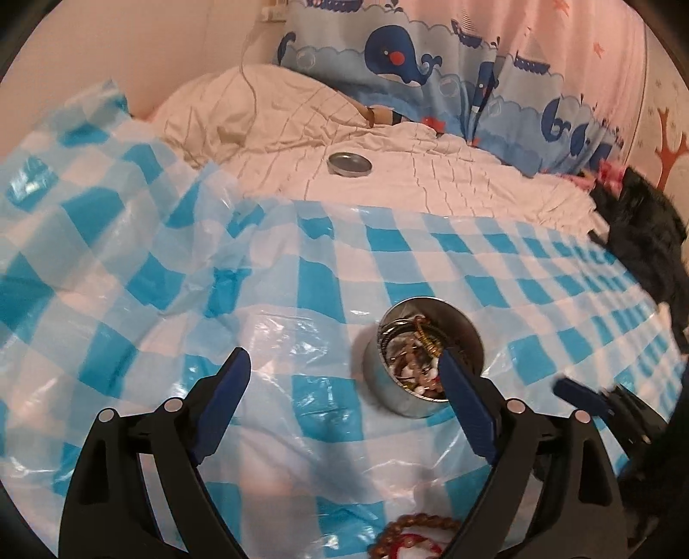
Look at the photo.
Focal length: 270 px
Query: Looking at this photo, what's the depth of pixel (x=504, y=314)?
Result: 0.274 meters
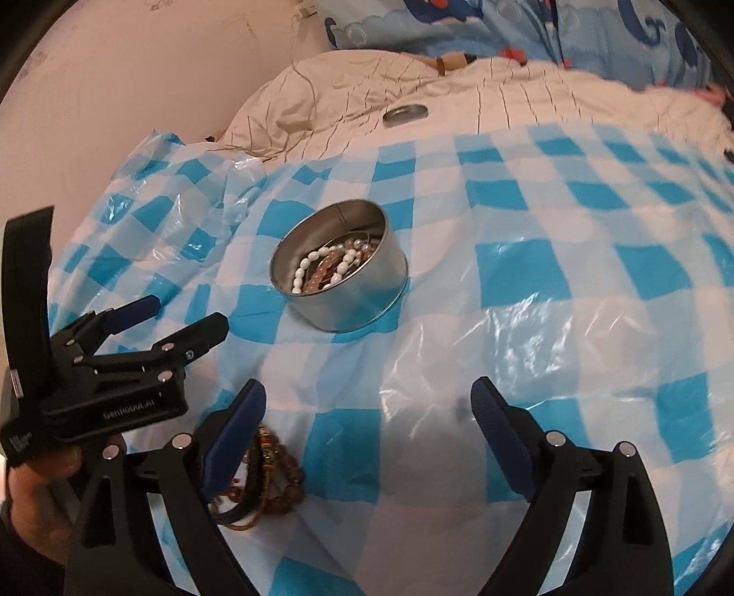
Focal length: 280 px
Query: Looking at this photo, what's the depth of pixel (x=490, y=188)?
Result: 0.236 meters
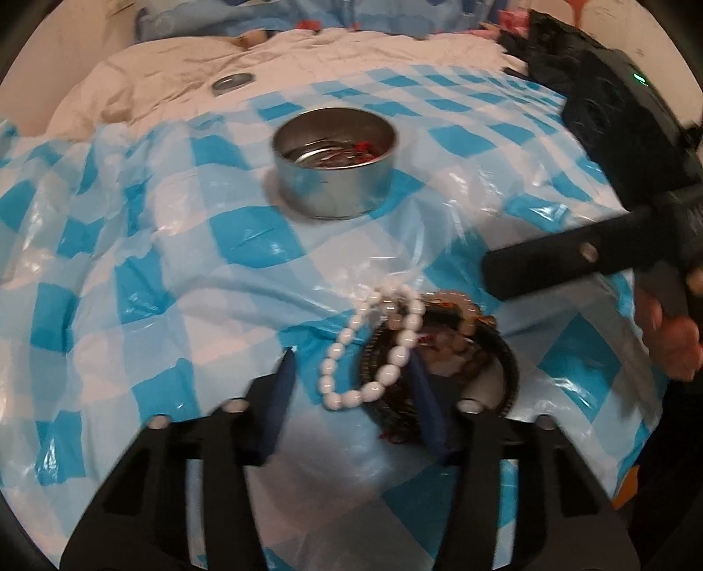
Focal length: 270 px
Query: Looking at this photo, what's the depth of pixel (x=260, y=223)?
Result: 0.186 meters
